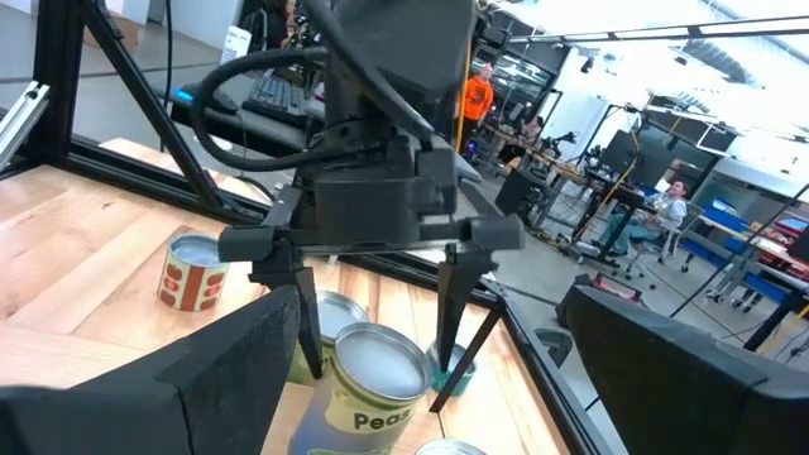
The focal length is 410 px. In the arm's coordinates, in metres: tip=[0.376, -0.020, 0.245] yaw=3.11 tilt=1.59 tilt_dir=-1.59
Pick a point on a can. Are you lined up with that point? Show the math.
Can: pixel (372, 387)
Going straight down, the gripper lands: below the picture
Offset right in the picture ≈ 0.021 m
Offset up in the picture ≈ 0.101 m
Picture right, in the arm's axes = (cos(yaw), sin(yaw)) = (cos(3.11), sin(3.11)) = (-1.000, 0.032)
Picture up, in the arm's axes = (-sin(yaw), cos(yaw)) = (-0.032, -1.000)
Move = offset right × picture right + offset up × picture up = 0.021 × (-1.000, 0.032) + 0.101 × (-0.032, -1.000) = (-0.024, -0.100) m
New position = tip + move = (0.376, -0.020) + (-0.024, -0.100) = (0.352, -0.120) m
Distance to move = √((-0.024)² + (-0.100)²) = 0.103 m
Lined up (within 0.02 m)? 0.103 ≥ 0.02, so no
